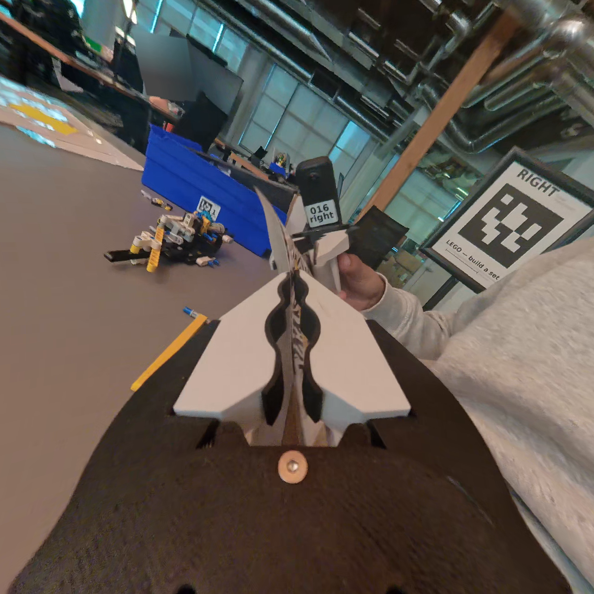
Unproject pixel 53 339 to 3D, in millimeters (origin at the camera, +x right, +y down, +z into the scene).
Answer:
(-156, 27, 160)

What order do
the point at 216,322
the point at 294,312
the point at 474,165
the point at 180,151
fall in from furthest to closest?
1. the point at 474,165
2. the point at 180,151
3. the point at 294,312
4. the point at 216,322

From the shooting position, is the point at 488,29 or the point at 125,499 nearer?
the point at 125,499

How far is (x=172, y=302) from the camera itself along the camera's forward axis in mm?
252

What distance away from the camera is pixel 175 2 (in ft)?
16.211

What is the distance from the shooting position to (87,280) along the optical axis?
0.699ft

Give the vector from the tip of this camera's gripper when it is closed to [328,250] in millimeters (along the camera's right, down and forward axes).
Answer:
(26, -24, 57)

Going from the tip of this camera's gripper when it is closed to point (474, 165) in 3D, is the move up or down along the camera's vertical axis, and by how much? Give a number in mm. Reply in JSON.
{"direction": "up", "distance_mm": 1922}

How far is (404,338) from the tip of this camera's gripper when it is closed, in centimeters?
25.5

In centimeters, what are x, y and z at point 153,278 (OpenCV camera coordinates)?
(-15.3, -2.0, 26.6)

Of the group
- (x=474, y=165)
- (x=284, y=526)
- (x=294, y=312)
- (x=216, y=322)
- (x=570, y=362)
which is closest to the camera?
(x=284, y=526)

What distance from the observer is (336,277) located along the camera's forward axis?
24.3 cm

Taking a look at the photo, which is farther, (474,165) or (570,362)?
(474,165)

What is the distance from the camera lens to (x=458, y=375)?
0.237 metres

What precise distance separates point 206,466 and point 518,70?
124.39 inches

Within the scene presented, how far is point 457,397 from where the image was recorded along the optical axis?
0.748 ft

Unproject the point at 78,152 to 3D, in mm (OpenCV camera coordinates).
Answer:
(-370, -245, 422)

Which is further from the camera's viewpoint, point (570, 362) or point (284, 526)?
point (570, 362)

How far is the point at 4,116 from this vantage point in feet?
1.220

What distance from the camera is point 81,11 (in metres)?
4.540

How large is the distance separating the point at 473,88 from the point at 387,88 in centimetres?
235.2

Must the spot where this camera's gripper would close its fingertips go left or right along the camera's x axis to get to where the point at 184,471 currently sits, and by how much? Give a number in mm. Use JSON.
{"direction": "left", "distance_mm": 22}

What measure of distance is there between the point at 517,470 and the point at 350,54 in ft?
17.801

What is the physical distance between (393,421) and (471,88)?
330.9 cm

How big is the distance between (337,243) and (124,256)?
205mm

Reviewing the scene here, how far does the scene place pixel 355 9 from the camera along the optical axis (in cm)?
331.8

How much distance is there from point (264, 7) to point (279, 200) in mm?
5686
